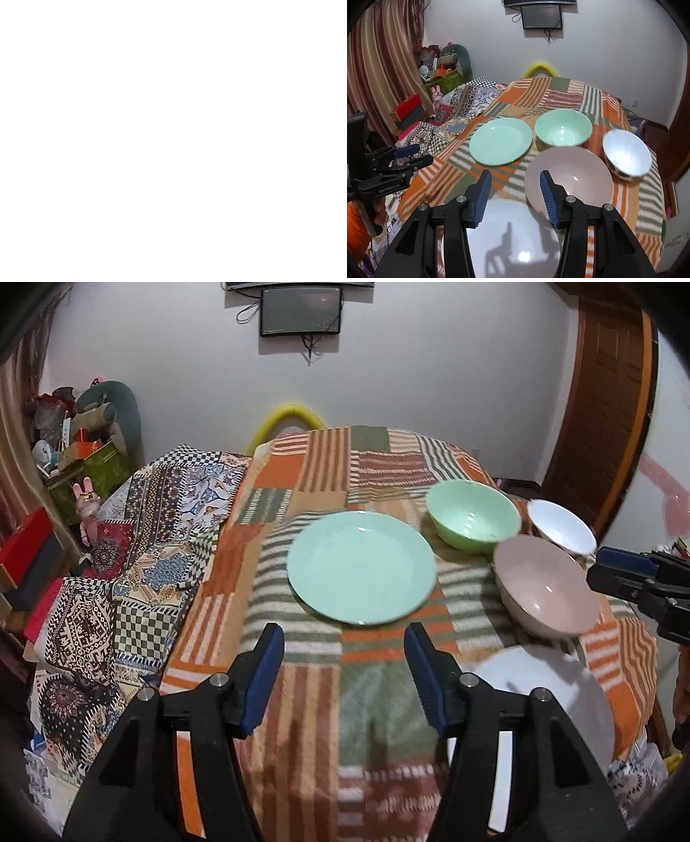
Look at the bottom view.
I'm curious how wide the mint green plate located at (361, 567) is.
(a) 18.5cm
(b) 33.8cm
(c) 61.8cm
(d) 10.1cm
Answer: a
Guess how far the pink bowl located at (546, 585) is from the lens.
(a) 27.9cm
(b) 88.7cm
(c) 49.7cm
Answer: a
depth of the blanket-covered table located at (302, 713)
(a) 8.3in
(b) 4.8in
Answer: a
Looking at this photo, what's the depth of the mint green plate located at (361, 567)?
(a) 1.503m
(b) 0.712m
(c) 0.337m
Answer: c
